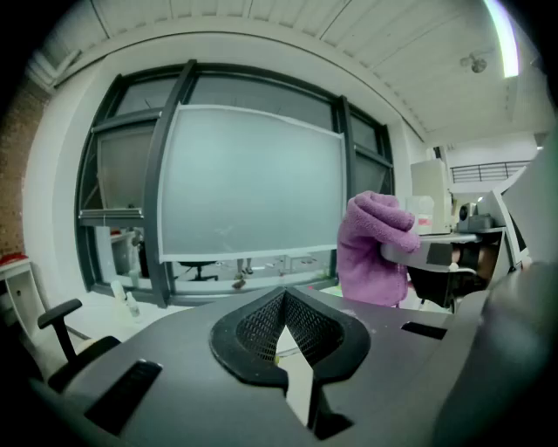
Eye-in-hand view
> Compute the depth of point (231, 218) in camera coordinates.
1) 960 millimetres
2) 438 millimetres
1
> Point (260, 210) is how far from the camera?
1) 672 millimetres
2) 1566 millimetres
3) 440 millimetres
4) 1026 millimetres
4
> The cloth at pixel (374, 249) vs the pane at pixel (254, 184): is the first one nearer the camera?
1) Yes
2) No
1
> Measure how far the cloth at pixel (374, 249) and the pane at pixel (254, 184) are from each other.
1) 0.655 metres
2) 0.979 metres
2
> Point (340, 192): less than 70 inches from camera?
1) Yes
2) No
1
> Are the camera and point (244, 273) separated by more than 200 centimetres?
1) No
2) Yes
1
